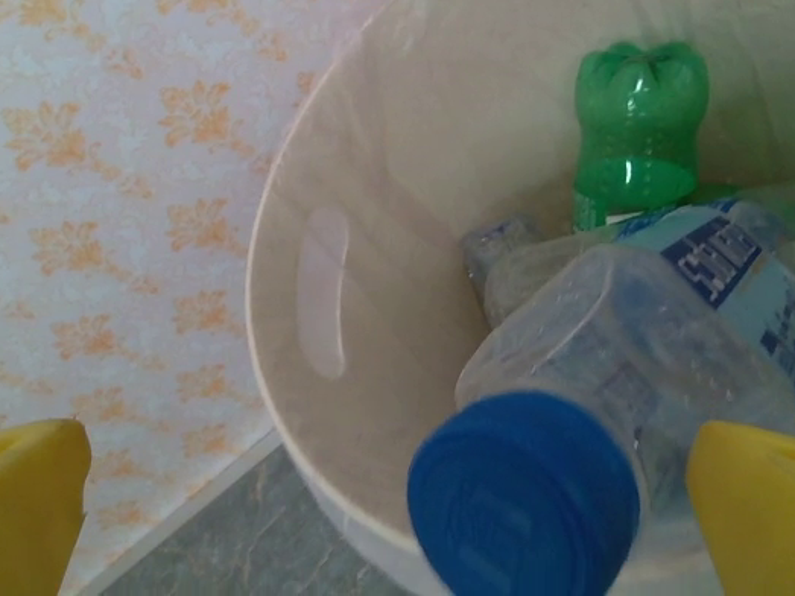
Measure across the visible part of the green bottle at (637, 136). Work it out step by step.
Real span ≈ 5.3 cm
Endpoints: (583, 135), (695, 138)
Apparent span = √((695 - 583)² + (138 - 135)²) = 112 px
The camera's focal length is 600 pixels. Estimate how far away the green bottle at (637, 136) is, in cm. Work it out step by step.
Distance = focal length × real span / apparent span = 600 × 5.3 / 112 = 28.4 cm
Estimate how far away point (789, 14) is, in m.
0.248
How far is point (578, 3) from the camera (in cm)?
29.5
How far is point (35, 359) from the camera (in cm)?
49.0
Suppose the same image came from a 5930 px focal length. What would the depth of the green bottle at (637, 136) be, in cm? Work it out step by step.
Distance = focal length × real span / apparent span = 5930 × 5.3 / 112 = 280.6 cm
